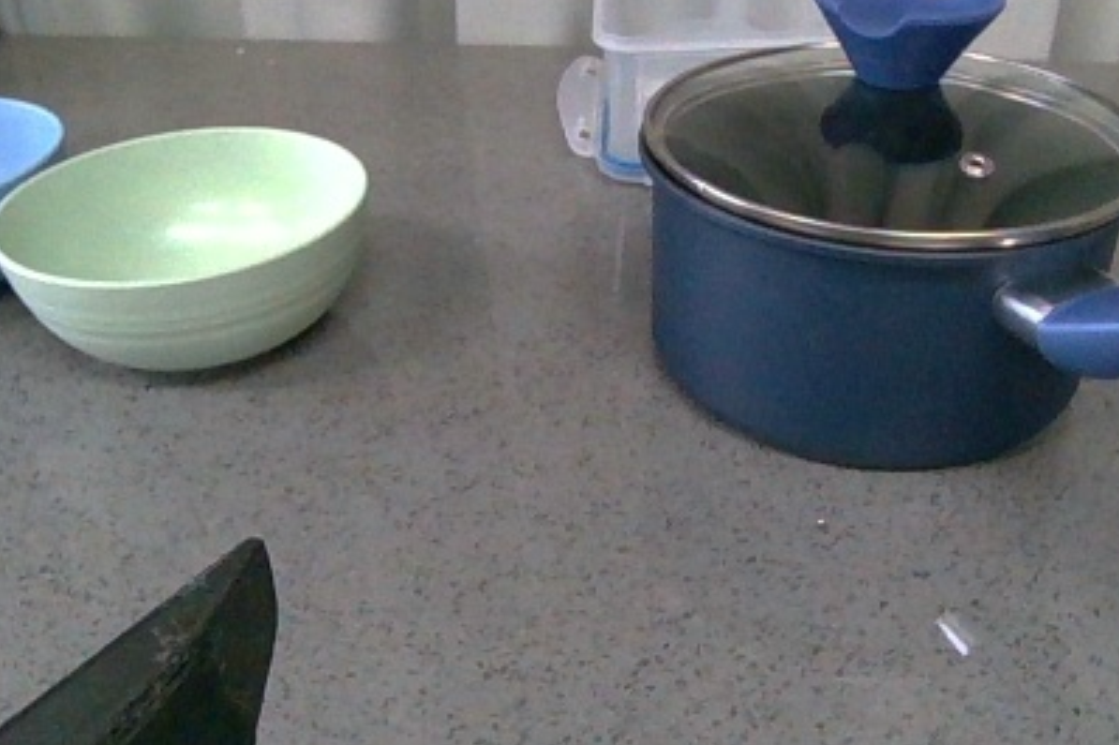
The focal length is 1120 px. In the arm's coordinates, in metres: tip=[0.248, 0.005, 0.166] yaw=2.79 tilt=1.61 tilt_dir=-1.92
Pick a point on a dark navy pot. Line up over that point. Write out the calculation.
Dark navy pot: pixel (895, 265)
Going straight down, the gripper lands: below the image
Gap right in the image ≈ 0.067 m
Gap up in the image ≈ 0.213 m
Image right, in the arm's axes = (cos(yaw), sin(yaw)) = (cos(2.79), sin(2.79)) = (-0.939, 0.344)
Image up, in the arm's axes = (-sin(yaw), cos(yaw)) = (-0.344, -0.939)
Move = gap right × image right + gap up × image up = 0.067 × (-0.939, 0.344) + 0.213 × (-0.344, -0.939) = (-0.136, -0.177) m
Target = tip + move = (0.248, 0.005) + (-0.136, -0.177) = (0.112, -0.172) m
Length of the move = √((-0.136)² + (-0.177)²) = 0.223 m
Lined up before moving (within 0.02 m)? 0.223 ≥ 0.02, so no
